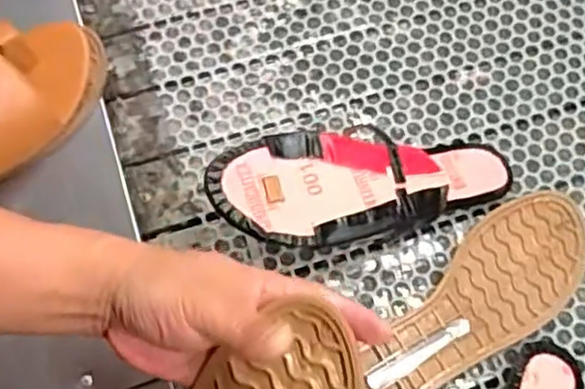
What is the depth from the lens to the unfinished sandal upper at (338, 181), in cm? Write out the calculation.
Opposite edges: (203, 191), (512, 179)
Physical span across the line of sight: about 24.1 cm
Span in the image = sqrt((512 - 203)^2 + (191 - 179)^2) = 309 px
Focal length: about 670 px
Depth = focal length * physical span / span in the image = 670 * 24.1 / 309 = 52.3 cm
